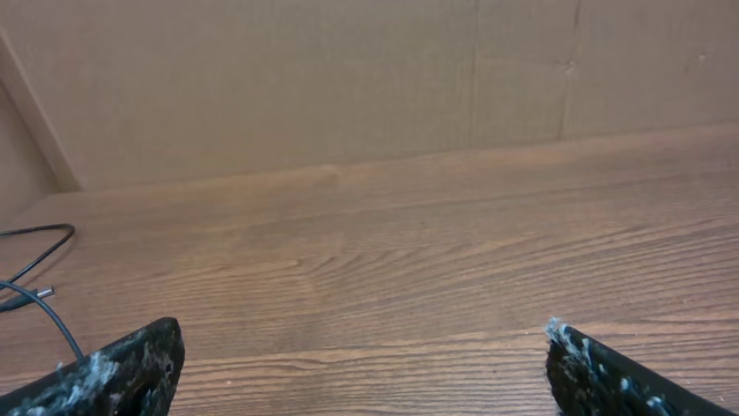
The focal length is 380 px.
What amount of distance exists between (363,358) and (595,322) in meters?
0.18

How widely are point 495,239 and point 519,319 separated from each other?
0.11 m

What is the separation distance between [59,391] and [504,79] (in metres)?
0.61

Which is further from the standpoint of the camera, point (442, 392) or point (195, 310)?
point (195, 310)

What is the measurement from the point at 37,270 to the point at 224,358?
0.32 metres

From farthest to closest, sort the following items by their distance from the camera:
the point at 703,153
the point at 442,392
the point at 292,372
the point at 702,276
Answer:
the point at 703,153 > the point at 702,276 > the point at 292,372 > the point at 442,392

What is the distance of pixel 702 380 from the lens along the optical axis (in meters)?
0.24

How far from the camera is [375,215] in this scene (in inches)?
18.46

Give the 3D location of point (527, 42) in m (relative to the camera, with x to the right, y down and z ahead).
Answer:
(0.227, -0.242, 0.541)

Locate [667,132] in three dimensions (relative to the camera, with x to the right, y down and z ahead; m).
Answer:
(0.469, -0.121, 0.587)

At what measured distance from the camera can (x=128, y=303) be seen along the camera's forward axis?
0.37 metres

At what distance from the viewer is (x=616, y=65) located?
1.831 ft

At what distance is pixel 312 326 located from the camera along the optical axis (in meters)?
0.32

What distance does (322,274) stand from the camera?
0.38 meters

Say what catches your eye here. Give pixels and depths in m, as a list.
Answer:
- brown cardboard wall [348,81]: 0.564 m

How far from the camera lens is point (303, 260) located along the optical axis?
40.4cm

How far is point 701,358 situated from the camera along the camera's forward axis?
0.843 ft

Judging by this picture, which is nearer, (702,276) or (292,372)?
(292,372)
